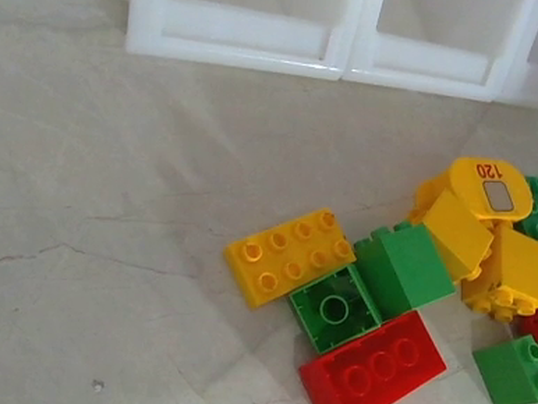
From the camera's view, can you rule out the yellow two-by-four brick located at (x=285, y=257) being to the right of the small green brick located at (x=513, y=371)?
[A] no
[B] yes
B
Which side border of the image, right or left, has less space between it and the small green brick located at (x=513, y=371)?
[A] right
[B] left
A
